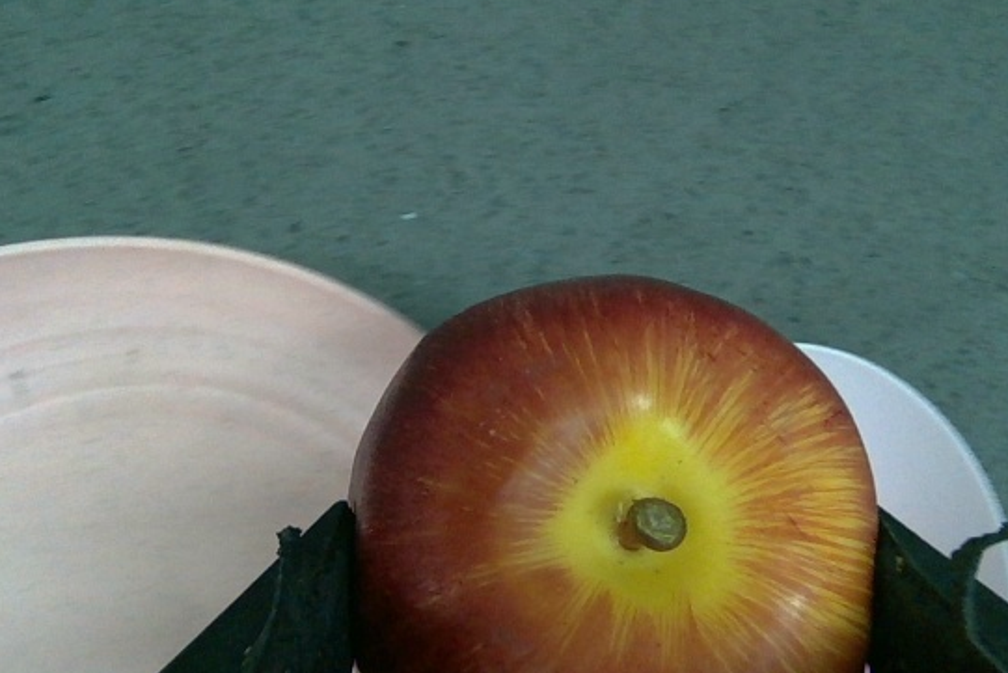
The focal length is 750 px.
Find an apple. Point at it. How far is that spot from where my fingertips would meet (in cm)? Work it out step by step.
Where the fingertips would meet: at (607, 535), depth ≈ 10.2 cm
Apple: at (613, 498), depth ≈ 8.6 cm
Ahead = object depth - fingertip depth = 8.6 - 10.2 = -1.6 cm
Right of the fingertips ≈ -0.1 cm
Down from the fingertips ≈ -0.7 cm
Distance = sqrt(ahead^2 + right^2 + down^2) = sqrt((-1.6)^2 + (-0.1)^2 + (-0.7)^2) = 1.7 cm
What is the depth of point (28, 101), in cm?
21.7
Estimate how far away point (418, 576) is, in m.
0.08
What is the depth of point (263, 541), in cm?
19.3
